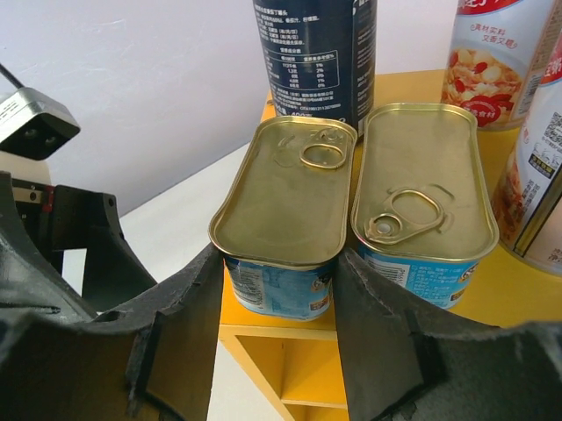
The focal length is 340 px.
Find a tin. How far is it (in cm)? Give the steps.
Pixel: (424, 225)
Endpoints: (354, 206), (489, 206)
Span in the image = 489 - 354 = 135 px
True span ≈ 5.4 cm
Distance from the camera = focal length × true span / span in the image = 340 × 5.4 / 135 = 13.6 cm
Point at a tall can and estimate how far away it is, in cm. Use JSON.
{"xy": [317, 43], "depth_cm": 18.8}
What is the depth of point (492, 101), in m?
0.221
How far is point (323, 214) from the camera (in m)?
0.142
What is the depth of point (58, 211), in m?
0.255
